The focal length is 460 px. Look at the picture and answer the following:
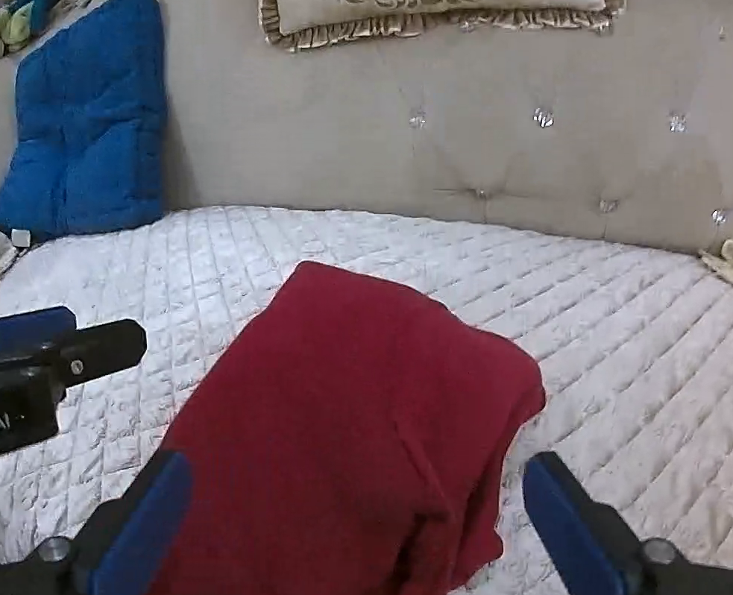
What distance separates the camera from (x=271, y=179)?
0.679 meters

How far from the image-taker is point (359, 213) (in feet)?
2.013

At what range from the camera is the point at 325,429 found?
207mm

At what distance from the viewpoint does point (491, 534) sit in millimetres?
197

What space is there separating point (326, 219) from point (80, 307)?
1.121 feet

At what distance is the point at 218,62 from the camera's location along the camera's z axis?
62.3 centimetres

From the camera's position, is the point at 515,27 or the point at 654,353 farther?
the point at 515,27

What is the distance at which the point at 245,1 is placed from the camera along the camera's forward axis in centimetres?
56.4

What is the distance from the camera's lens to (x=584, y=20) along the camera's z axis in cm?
41.2

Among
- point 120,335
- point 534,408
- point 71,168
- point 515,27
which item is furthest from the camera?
point 71,168

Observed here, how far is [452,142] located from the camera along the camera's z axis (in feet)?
1.737

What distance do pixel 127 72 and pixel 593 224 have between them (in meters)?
0.729

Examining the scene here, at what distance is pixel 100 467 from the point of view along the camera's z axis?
0.280m

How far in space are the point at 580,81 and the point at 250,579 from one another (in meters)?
0.540

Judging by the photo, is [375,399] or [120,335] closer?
[120,335]

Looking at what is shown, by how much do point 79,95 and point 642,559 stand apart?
3.017ft

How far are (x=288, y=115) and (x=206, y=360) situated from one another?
1.300 ft

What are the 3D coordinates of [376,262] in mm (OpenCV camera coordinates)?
(11, -37, 489)

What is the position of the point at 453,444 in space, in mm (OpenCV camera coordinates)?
(40, 65, 196)

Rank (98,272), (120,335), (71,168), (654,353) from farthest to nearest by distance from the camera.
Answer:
1. (71,168)
2. (98,272)
3. (654,353)
4. (120,335)

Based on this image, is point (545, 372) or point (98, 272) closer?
point (545, 372)

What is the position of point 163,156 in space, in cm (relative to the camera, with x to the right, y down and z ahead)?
(-36.5, -26.1, 74.7)

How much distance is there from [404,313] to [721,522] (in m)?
0.248
